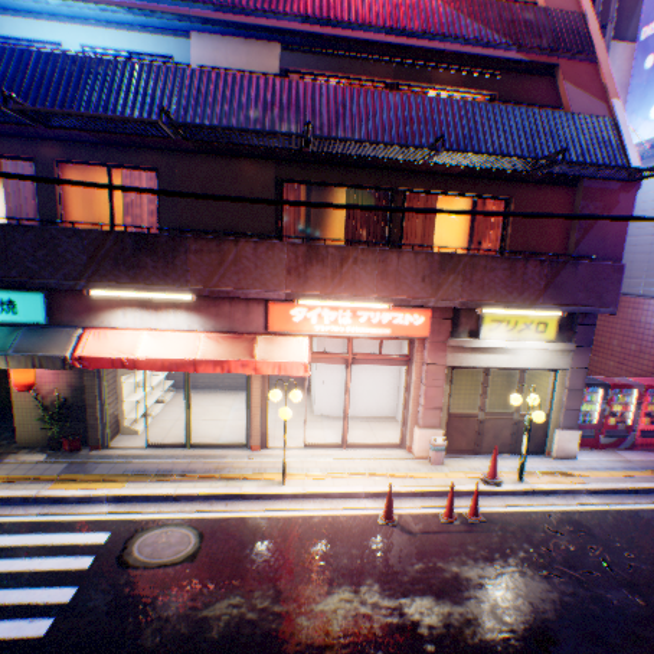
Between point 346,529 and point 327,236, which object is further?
point 327,236

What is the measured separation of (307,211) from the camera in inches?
473

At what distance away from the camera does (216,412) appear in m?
15.3

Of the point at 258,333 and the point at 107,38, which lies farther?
the point at 107,38

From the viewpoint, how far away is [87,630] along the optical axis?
6.36 meters

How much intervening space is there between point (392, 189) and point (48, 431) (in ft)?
34.9

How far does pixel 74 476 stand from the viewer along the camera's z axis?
34.6 feet

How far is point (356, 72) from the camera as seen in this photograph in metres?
12.8

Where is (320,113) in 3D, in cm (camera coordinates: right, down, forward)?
(-9, -454, 1040)

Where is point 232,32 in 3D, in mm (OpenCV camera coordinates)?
(-2264, -7198, 12271)

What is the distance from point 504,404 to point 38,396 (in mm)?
13747

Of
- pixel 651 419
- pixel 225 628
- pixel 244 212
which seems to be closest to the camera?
pixel 225 628

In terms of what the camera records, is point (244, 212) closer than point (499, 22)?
Yes

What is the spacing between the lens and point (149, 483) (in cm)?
1029

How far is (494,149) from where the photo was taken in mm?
10447

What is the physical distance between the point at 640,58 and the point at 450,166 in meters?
9.64

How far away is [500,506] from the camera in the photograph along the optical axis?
10041 millimetres

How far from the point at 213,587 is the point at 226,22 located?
1187 centimetres

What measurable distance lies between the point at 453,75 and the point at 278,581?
13.0m

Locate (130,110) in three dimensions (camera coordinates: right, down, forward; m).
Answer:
(-3.86, -4.25, 9.87)

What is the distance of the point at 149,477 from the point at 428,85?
40.3ft

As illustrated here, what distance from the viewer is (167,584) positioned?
288 inches

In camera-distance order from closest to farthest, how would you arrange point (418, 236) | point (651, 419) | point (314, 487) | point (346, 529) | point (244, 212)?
point (346, 529), point (314, 487), point (244, 212), point (418, 236), point (651, 419)
